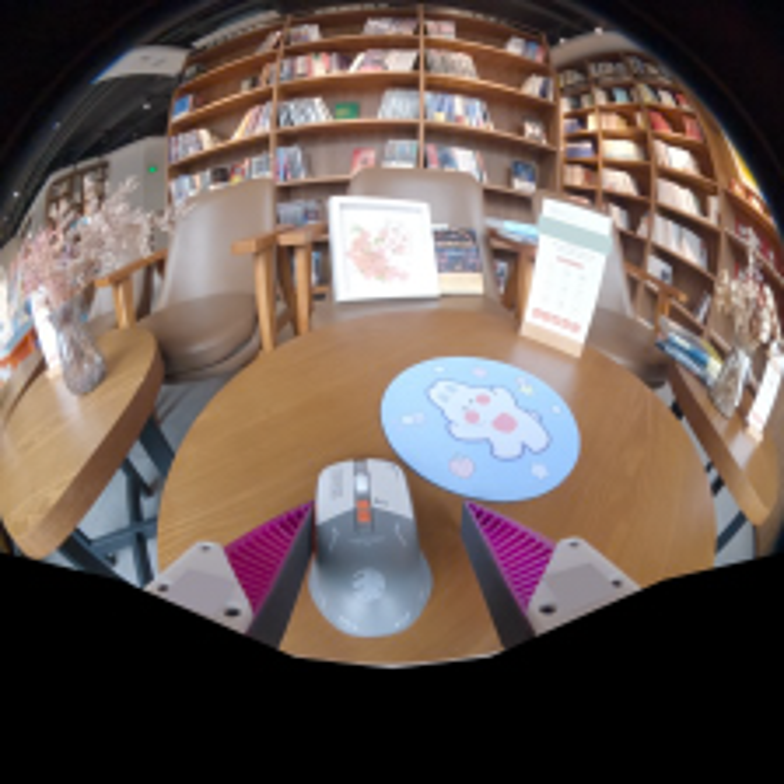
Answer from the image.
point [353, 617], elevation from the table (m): 0.025
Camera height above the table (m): 0.192
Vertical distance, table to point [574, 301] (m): 0.077
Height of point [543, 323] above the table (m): 0.027
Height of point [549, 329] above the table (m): 0.022
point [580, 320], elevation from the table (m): 0.054
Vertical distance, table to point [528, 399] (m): 0.000
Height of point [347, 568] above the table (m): 0.051
